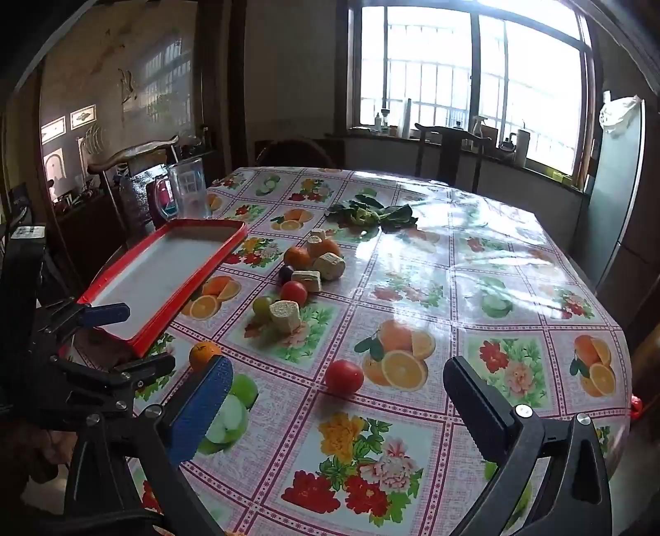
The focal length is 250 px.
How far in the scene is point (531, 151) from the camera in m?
1.13

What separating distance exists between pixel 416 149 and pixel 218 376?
1.67 metres

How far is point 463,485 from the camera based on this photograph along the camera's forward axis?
13.3cm

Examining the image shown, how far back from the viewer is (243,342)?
0.25 m

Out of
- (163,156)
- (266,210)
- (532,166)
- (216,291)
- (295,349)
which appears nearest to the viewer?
(295,349)

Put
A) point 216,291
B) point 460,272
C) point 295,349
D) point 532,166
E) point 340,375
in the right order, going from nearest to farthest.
1. point 340,375
2. point 295,349
3. point 216,291
4. point 460,272
5. point 532,166

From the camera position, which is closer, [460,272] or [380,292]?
[380,292]

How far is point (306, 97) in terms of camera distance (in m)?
1.47

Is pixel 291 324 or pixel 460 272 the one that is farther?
pixel 460 272

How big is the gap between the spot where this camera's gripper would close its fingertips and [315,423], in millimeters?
99

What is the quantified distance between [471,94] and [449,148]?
497 millimetres

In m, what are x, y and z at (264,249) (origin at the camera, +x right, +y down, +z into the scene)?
(-0.121, -0.058, 0.409)

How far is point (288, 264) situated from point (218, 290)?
0.10 m

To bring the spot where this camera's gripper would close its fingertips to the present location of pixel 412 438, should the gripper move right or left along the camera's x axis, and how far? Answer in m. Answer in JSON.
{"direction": "right", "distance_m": 0.061}

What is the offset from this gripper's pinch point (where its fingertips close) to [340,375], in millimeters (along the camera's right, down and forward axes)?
(2, 39, 71)

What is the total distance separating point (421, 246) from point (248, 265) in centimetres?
28.3

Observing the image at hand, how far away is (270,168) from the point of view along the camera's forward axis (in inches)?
24.96

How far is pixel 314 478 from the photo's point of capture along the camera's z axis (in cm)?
14.8

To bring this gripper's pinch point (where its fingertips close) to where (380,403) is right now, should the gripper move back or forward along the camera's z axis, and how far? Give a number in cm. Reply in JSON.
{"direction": "forward", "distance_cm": 7.4}

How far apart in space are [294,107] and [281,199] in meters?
1.49

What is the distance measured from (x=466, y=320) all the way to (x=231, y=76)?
84.31 inches

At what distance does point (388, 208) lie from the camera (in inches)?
19.33

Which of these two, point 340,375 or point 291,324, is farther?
point 291,324

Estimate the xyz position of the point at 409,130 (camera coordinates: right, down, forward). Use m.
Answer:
(0.494, -1.031, 1.439)

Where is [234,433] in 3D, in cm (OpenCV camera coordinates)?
(-8.5, 12.5, 17.2)

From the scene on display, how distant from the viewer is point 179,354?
0.23 metres

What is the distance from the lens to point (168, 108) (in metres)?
1.13
